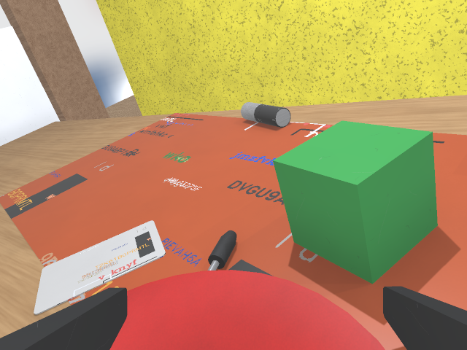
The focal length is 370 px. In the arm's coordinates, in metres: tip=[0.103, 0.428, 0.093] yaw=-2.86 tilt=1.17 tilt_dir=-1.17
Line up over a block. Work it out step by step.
Block: pixel (360, 195)
Where the gripper would land if it went straight down: (267, 337)
Error right in the image ≈ 0.052 m
Error up in the image ≈ 0.028 m
Image right, in the arm's axes = (cos(yaw), sin(yaw)) = (cos(-2.86), sin(-2.86)) = (-0.961, -0.278)
Image up, in the arm's axes = (-sin(yaw), cos(yaw)) = (0.278, -0.961)
Move = error right × image right + error up × image up = 0.052 × (-0.961, -0.278) + 0.028 × (0.278, -0.961) = (-0.042, -0.041) m
Goal = tip + move = (0.103, 0.428) + (-0.042, -0.041) = (0.061, 0.387) m
Length of the move = √((-0.042)² + (-0.041)²) = 0.059 m
Lined up already (within 0.02 m)? 0.059 ≥ 0.02, so no
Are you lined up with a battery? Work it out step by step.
Battery: pixel (266, 114)
Where the gripper would land if it went straight down: (267, 337)
Error right in the image ≈ 0.020 m
Error up in the image ≈ 0.278 m
Image right, in the arm's axes = (cos(yaw), sin(yaw)) = (cos(-2.86), sin(-2.86)) = (-0.961, -0.278)
Image up, in the arm's axes = (-sin(yaw), cos(yaw)) = (0.278, -0.961)
Move = error right × image right + error up × image up = 0.020 × (-0.961, -0.278) + 0.278 × (0.278, -0.961) = (0.058, -0.273) m
Goal = tip + move = (0.103, 0.428) + (0.058, -0.273) = (0.161, 0.155) m
Length of the move = √(0.058² + (-0.273)²) = 0.279 m
Lined up (within 0.02 m)? 0.279 ≥ 0.02, so no
